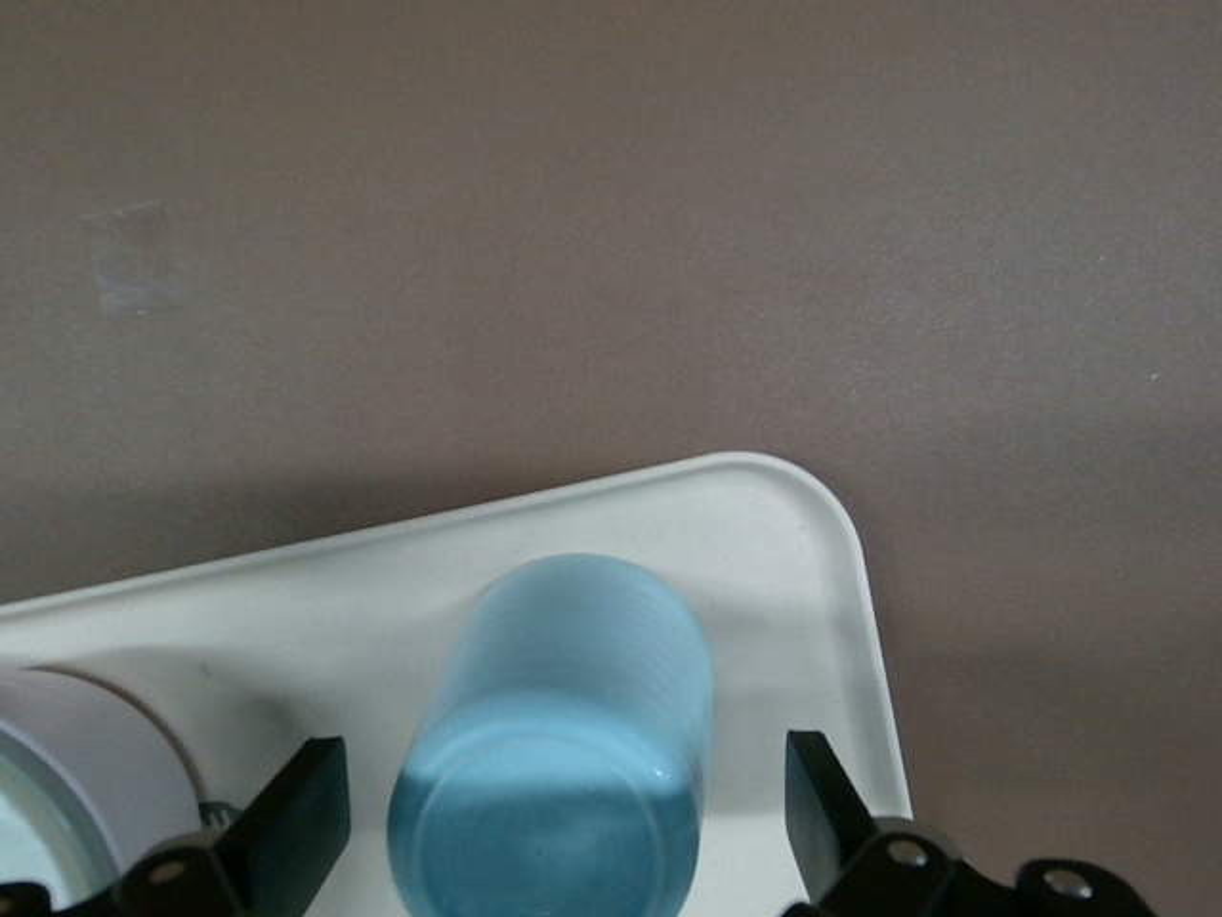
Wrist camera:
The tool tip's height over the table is 4.7 cm.
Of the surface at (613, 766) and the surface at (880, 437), the surface at (880, 437) is lower.
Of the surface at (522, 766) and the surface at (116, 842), the surface at (116, 842) is lower.
